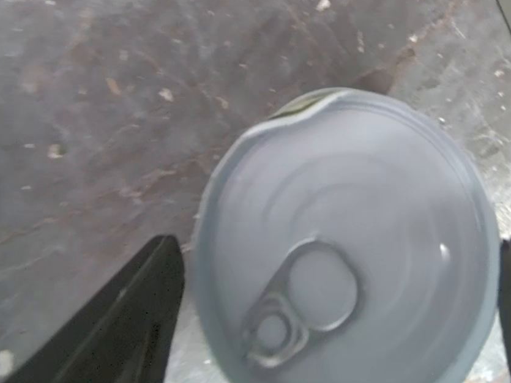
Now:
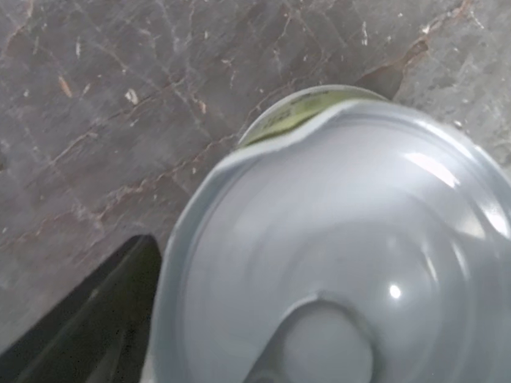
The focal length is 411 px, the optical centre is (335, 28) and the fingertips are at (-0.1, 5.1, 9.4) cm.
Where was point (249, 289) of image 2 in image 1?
[264, 230]
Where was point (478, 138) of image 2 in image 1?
[459, 133]
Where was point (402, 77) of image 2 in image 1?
[393, 79]
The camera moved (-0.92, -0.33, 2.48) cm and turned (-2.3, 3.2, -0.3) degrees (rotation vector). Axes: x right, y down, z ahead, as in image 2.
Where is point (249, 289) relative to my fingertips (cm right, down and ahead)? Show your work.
Match in image 1: (264, 230)
Lens distortion: small
With the camera's turn undone = (264, 230) rotated by (2.3, -3.2, 0.3) degrees = (241, 212)
Disparity in y = 212 - 289 = -77 px
Pixels from centre = 212 - 28 = 184 px
Depth = (focal length * move down - pixels from centre * move ahead) / disparity = (411 * (-0.33) - 184 * 2.48) / (-77) = (-135.63 - 456.32) / (-77) = -591.95 / (-77) = 7.7 cm
Right of the camera ~ -1.6 cm
Down from the camera ~ 4.6 cm
Offset = (right, down, depth) - fingertips = (-1.6, 4.6, 7.7) - (-0.1, 5.1, 9.4) = (-1.5, -0.5, -1.7) cm
Would the fingertips close on that exact spot? maybe
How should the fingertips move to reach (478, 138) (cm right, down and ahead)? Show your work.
Match in image 1: (459, 133)
Lens distortion: small
With the camera's turn undone = (459, 133) rotated by (2.3, -3.2, 0.3) degrees = (433, 115)
Disparity in x = 433 - 478 = -45 px
Pixels from centre = 433 - 335 = 98 px
Depth = (focal length * move right - pixels from centre * move ahead) / disparity = (411 * (-0.92) - 98 * 2.48) / (-45) = (-378.12 - 243.04) / (-45) = -621.16 / (-45) = 13.8 cm
Right of the camera ~ 4.8 cm
Down from the camera ~ 3.5 cm
Offset = (right, down, depth) - fingertips = (4.8, 3.5, 13.8) - (-0.1, 5.1, 9.4) = (4.9, -1.6, 4.4) cm
Would the fingertips close on that exact spot? no
